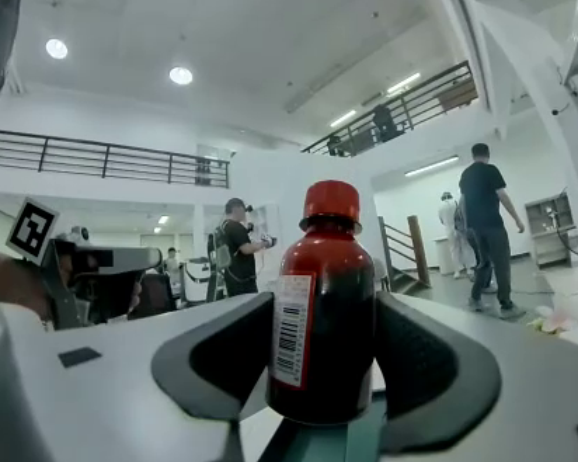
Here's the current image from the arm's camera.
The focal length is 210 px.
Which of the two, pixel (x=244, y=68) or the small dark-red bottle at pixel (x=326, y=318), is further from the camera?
pixel (x=244, y=68)
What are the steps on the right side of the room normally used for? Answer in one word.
Climbing
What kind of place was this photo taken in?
A large indoor workspace with a balcony
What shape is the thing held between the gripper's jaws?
It is roughly cylindrical, narrowing at the shoulders to a short neck with a round cap.
